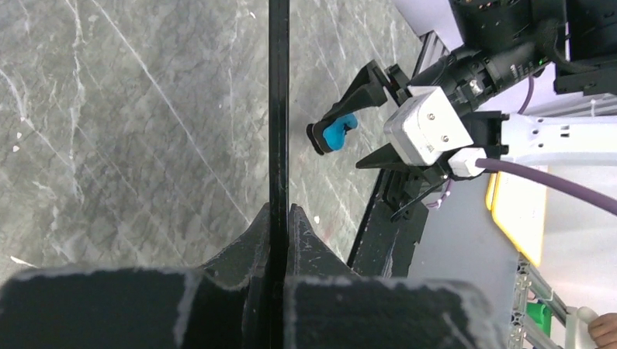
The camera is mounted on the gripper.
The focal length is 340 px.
<question>What depth would a depth sensor at the camera report for pixel x=546, y=139? Tell me briefly.</question>
<answer>Roughly 39.5 cm from the viewpoint.</answer>
<question>which one is more distant pixel x=502, y=242 or pixel x=140, y=260
Tell me briefly.</question>
<answer>Pixel x=502, y=242 is further away.</answer>
<question>What depth would a depth sensor at the camera report for pixel x=1, y=10? Tell me briefly.</question>
<answer>Roughly 25.5 cm from the viewpoint.</answer>
<question>depth of pixel x=113, y=233
Tell me briefly.</question>
<answer>Approximately 28.6 cm.</answer>
<question>Could you tell me how far apart pixel x=140, y=260 and pixel x=502, y=242 really are? Tell me briefly.</question>
<answer>~75.4 cm</answer>
<question>How far into the scene is pixel x=12, y=269, counting from the camera? Tell me briefly.</question>
<answer>Maybe 24.2 cm.</answer>
<question>Report the depth value at pixel x=68, y=138. Tell me briefly.</question>
<answer>It's about 27.3 cm away.</answer>
